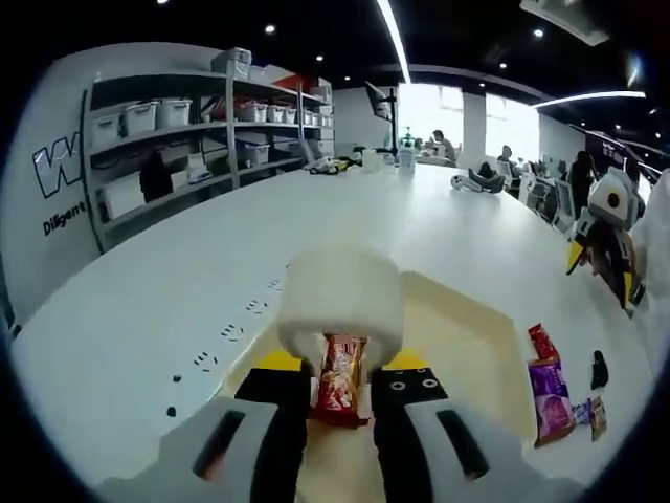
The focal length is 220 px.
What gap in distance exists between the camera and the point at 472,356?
0.14 meters

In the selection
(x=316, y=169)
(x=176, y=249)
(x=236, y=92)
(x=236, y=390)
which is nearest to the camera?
(x=236, y=390)

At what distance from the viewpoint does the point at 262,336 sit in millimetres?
144

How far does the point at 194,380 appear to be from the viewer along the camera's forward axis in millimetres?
129

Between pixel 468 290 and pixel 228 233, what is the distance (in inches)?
16.88

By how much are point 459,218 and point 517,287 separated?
0.27 metres

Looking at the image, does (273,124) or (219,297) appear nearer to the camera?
(219,297)

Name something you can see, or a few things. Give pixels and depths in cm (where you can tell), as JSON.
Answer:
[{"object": "red wrapped snack", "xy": [541, 342]}, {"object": "purple wrapped snack", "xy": [549, 393]}, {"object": "shallow cream-coloured container", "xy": [476, 346], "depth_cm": 15.2}, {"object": "white tabletop", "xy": [157, 304], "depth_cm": 21.0}]

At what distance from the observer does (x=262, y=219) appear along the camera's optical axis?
0.47 m

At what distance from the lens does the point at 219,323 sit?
0.19m

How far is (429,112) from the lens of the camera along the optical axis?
424.6 cm

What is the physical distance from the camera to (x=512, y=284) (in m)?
0.23

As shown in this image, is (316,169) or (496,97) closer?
(316,169)

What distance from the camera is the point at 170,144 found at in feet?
5.25

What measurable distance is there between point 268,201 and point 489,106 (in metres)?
5.94

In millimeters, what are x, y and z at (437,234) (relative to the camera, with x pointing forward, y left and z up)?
(374, -176, 31)

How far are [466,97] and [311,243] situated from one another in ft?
19.37

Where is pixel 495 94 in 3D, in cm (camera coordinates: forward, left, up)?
(333.2, -380.5, 382.1)
